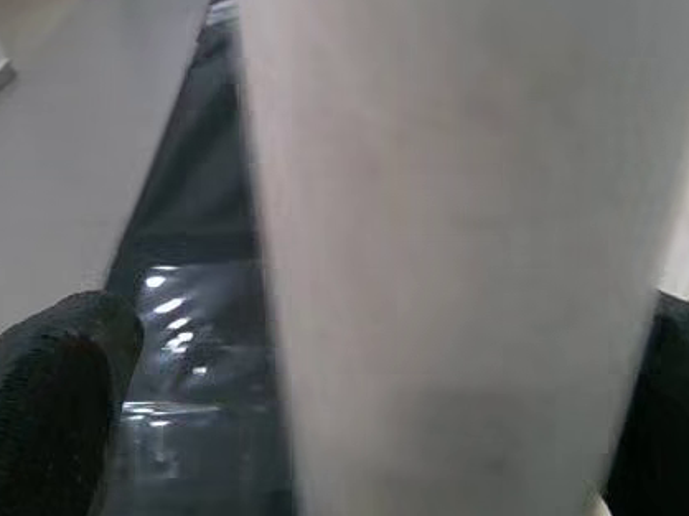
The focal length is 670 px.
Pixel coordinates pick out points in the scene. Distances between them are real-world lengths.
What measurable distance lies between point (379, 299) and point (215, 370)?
16.4 centimetres

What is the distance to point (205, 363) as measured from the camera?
0.707ft

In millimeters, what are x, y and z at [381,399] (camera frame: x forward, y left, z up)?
(63, -4, -13)

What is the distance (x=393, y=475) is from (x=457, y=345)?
0.018 metres

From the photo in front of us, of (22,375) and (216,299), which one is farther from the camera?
(216,299)

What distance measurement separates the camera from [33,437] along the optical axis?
0.066m

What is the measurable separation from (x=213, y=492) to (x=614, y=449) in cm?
12.9

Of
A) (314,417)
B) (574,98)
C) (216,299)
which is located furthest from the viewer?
(216,299)

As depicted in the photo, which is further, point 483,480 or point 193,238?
point 193,238

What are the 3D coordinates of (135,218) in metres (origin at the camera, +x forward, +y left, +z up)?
(0.288, 0.090, 0.017)

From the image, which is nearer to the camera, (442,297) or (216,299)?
(442,297)

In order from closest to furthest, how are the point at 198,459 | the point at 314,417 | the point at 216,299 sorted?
the point at 314,417 < the point at 198,459 < the point at 216,299

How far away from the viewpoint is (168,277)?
252mm

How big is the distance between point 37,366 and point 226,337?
0.501 feet

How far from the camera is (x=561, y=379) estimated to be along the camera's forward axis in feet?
0.206

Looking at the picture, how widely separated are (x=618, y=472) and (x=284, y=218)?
0.049 m

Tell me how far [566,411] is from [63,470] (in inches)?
2.00

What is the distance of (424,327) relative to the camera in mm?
58

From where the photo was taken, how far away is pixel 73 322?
81 millimetres

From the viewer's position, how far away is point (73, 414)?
7.2 centimetres

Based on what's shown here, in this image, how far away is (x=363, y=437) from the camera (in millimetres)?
67

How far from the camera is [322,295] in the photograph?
2.45 inches

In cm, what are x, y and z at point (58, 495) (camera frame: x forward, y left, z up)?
(6.6, 2.9, -2.4)
